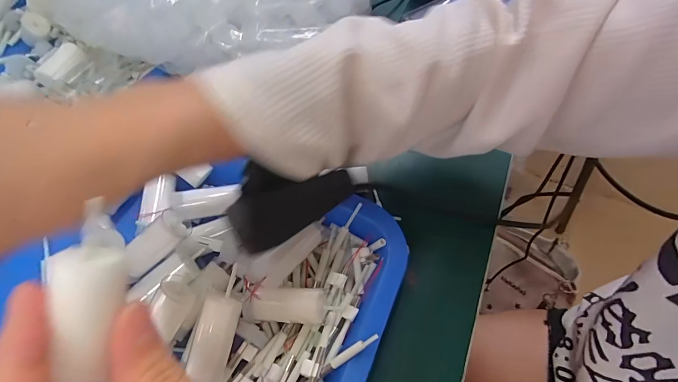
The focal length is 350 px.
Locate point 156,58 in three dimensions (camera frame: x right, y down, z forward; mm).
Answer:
(-148, -107, 288)

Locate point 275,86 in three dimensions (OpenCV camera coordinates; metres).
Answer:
(-0.027, -0.045, 0.151)

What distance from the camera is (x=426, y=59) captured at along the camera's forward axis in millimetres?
178

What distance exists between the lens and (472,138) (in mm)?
218

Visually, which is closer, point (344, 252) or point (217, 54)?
point (344, 252)

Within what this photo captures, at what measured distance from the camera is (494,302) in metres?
0.838

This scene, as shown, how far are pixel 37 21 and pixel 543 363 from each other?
23.79 inches

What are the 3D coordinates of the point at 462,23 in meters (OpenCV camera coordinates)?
(0.068, -0.092, 0.194)

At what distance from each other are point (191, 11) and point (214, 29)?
23mm

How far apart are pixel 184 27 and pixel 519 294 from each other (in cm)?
83.1

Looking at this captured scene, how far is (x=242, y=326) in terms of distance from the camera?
218 mm

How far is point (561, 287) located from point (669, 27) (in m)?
0.705

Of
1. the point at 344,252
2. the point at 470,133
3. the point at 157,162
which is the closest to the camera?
the point at 157,162

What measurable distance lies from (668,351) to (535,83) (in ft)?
0.657

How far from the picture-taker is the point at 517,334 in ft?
1.387

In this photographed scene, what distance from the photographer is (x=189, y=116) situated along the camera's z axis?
14.6cm

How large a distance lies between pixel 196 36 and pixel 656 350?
39.1cm

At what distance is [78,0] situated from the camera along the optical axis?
0.300 meters

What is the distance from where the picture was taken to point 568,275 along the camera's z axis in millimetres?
775

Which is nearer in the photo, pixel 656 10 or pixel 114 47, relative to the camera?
pixel 656 10

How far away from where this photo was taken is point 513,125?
0.648 feet

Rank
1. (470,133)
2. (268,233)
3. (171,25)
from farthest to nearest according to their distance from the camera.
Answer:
(171,25) → (470,133) → (268,233)
